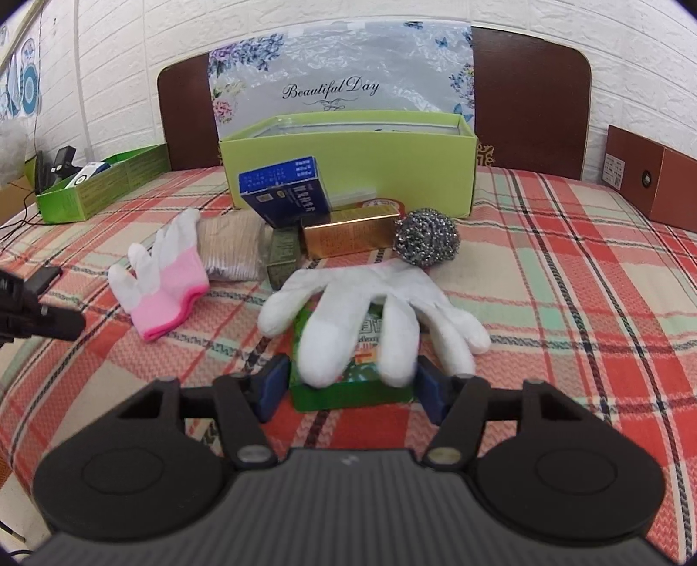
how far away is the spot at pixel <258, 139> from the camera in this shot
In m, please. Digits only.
0.310
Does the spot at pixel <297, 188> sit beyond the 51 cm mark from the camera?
No
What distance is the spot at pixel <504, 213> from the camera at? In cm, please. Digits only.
32.7
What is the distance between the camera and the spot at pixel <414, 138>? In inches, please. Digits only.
10.9
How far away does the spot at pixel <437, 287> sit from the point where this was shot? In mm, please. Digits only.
209
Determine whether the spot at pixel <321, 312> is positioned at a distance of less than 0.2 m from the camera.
Yes
